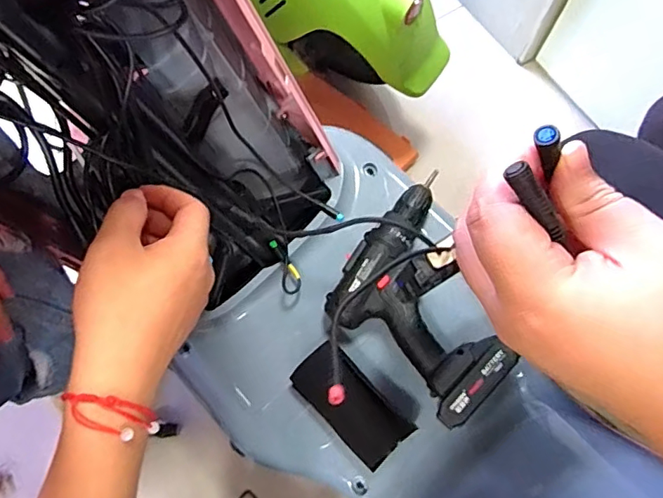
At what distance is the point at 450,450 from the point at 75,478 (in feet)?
1.284

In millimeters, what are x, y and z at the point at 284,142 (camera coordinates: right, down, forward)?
(-55, -125, 612)

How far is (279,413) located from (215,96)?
35.0 centimetres

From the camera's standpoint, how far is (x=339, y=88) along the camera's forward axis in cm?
95.4

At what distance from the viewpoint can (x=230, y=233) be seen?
1.828 ft

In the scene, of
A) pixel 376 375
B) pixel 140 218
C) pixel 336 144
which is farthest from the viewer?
pixel 336 144

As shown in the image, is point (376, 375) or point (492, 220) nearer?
point (492, 220)

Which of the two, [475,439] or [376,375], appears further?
[376,375]

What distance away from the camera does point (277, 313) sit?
611 millimetres

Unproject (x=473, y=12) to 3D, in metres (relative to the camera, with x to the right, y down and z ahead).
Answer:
(0.284, -0.471, 1.030)

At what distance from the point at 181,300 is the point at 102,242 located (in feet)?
0.175

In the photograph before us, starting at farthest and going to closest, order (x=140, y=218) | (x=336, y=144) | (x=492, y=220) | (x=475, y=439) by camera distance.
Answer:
(x=336, y=144)
(x=475, y=439)
(x=140, y=218)
(x=492, y=220)

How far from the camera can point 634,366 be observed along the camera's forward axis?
17.2 centimetres

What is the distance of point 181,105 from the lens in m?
0.472

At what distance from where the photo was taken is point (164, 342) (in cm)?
29.1

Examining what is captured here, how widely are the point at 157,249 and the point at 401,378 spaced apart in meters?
0.369

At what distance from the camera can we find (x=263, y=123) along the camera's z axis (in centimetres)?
57.2

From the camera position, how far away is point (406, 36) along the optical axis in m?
0.713

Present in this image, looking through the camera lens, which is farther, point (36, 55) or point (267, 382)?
point (267, 382)

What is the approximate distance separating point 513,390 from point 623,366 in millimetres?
406

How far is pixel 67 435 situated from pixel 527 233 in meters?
0.233

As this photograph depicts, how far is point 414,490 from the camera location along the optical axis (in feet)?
1.780

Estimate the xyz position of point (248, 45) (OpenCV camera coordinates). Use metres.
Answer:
(-0.087, -0.213, 0.549)
